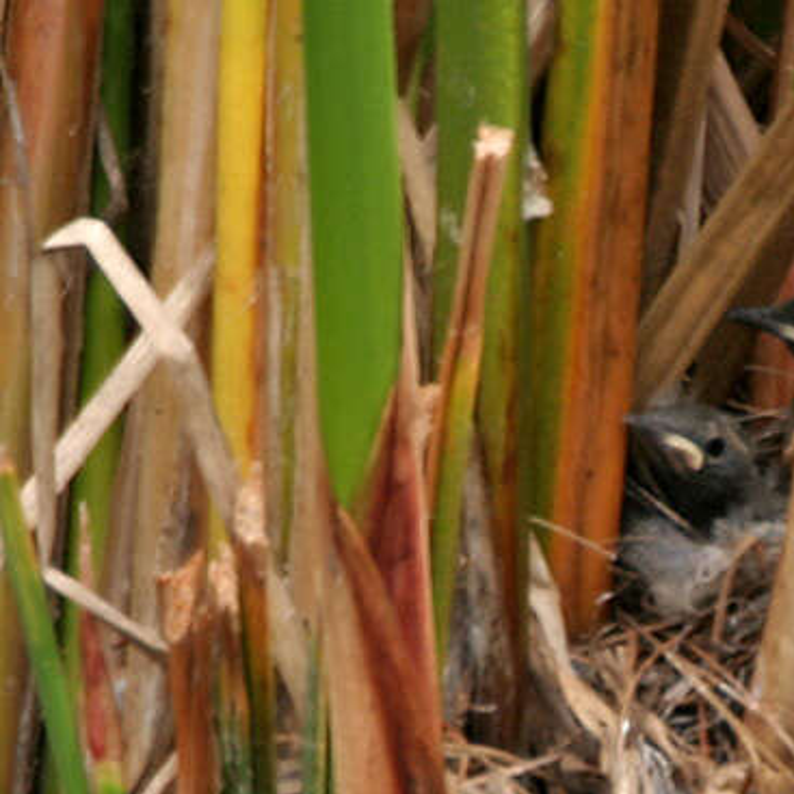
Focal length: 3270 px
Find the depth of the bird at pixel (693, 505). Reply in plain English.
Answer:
Maybe 937 mm.
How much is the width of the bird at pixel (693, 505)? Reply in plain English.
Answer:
Around 44 mm across.
